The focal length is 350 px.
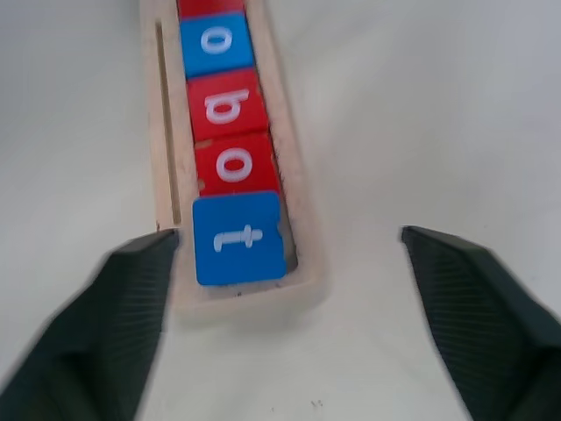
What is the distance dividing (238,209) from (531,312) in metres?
0.086

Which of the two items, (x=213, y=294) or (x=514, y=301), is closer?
(x=514, y=301)

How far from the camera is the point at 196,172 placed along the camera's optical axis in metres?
0.134

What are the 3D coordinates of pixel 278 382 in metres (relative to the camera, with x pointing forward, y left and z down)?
(0.131, -0.001, 0.066)

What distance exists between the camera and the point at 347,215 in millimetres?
146

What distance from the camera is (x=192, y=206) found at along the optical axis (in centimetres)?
12.2

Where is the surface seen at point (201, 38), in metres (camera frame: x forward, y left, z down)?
(0.150, 0.033, -0.075)

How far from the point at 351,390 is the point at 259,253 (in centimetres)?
6.5

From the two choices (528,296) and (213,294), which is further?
(213,294)

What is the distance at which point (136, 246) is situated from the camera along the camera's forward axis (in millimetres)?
80

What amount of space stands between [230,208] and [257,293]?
38 millimetres

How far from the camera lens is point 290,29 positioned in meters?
0.177

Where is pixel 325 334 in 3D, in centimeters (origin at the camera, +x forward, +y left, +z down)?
(13.5, -2.0, 4.9)

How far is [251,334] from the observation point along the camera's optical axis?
0.136 m

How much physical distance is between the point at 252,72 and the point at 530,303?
125 millimetres

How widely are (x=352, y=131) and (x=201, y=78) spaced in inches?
2.79

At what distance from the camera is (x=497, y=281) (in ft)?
0.217

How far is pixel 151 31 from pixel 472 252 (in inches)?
6.32

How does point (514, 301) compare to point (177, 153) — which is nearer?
point (514, 301)

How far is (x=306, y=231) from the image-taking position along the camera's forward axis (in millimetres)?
137

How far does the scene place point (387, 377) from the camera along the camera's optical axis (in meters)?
0.129
